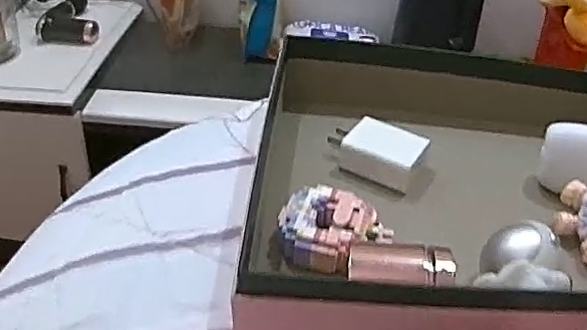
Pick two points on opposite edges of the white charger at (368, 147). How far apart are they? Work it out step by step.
True size: about 5.7 cm
Edge pixels: (336, 134), (415, 166)
Size in the image = sqrt((415 - 336)^2 + (166 - 134)^2) = 85 px
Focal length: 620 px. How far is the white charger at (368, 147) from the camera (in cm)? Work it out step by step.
Depth = focal length * true size / size in the image = 620 * 5.7 / 85 = 41.6 cm
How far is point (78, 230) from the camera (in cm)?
34.4
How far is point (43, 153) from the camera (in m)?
0.992
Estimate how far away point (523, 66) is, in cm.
46.5
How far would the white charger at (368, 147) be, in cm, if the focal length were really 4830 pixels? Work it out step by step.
Depth = focal length * true size / size in the image = 4830 * 5.7 / 85 = 323.9 cm
